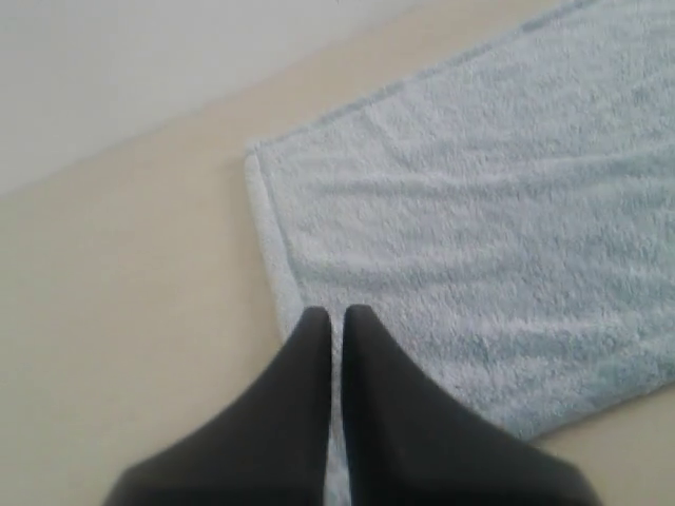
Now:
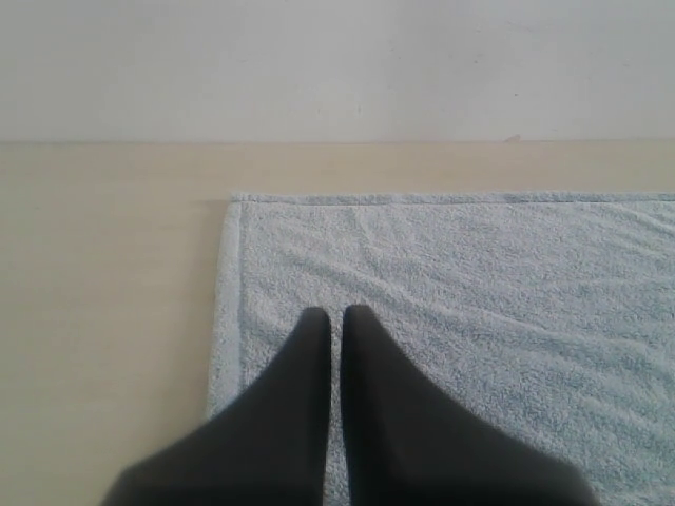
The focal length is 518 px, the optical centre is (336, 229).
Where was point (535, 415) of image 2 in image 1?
[621, 250]
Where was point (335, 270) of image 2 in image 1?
[368, 182]
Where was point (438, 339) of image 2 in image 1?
[493, 212]
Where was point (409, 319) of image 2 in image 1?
[458, 203]
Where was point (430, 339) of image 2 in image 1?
[486, 215]
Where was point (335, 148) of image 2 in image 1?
[329, 54]
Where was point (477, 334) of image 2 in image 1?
[533, 190]
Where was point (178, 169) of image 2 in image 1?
[187, 144]
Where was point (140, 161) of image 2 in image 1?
[151, 151]
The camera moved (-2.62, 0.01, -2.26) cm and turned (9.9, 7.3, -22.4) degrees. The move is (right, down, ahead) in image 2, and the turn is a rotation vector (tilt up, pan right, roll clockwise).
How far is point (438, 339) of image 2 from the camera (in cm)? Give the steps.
Same point in image 1: (493, 212)
Lens distortion: small
Without the rotation = (493, 212) rotated by (-9.9, -7.3, 22.4) degrees = (404, 347)
Parallax in x = 404 - 438 = -34 px
Pixels from centre = 404 - 336 = 68 px
Depth = (focal length · move right - pixels from centre · move ahead) / parallax = (518 · (-2.62) - 68 · (-2.26)) / (-34) = (-1357.16 - (-153.68)) / (-34) = -1203.48 / (-34) = 35.4 cm
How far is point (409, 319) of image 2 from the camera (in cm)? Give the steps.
Same point in image 1: (458, 203)
Lens distortion: small
Without the rotation = (458, 203) rotated by (-9.9, -7.3, 22.4) degrees = (376, 326)
Parallax in x = 376 - 409 = -33 px
Pixels from centre = 376 - 336 = 40 px
Depth = (focal length · move right - pixels from centre · move ahead) / parallax = (518 · (-2.62) - 40 · (-2.26)) / (-33) = (-1357.16 - (-90.4)) / (-33) = -1266.76 / (-33) = 38.4 cm
